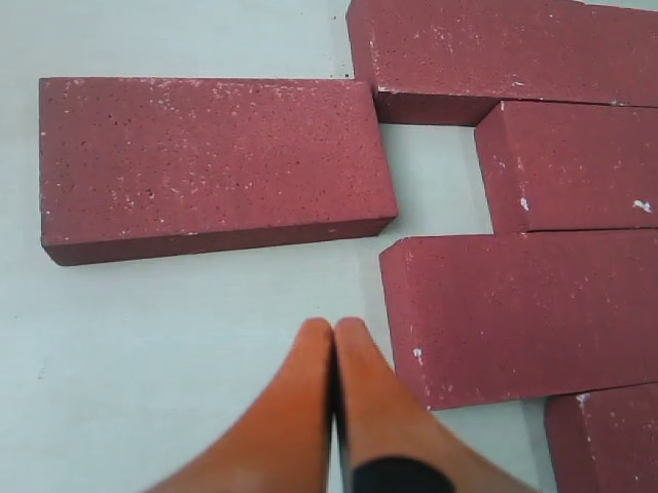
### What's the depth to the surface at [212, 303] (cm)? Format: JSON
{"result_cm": 37.0}

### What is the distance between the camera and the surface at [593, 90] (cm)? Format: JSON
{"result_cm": 48.5}

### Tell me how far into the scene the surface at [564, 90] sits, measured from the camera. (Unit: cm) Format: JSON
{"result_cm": 47.5}

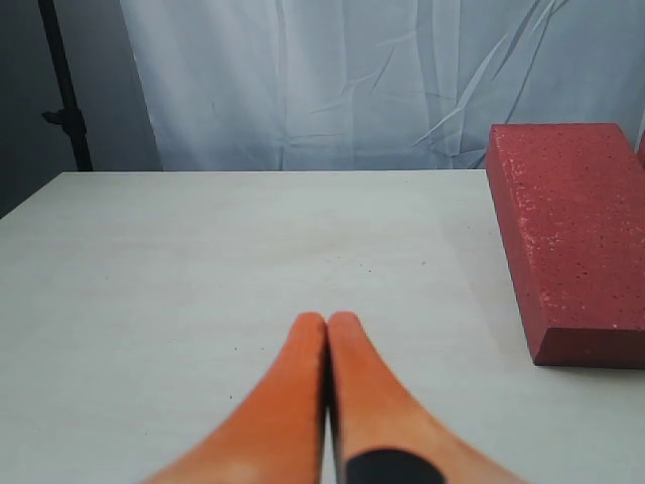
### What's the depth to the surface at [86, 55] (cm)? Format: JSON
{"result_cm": 70.5}

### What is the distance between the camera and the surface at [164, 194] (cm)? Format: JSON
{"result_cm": 64.7}

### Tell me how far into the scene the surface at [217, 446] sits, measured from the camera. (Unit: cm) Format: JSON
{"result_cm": 6.6}

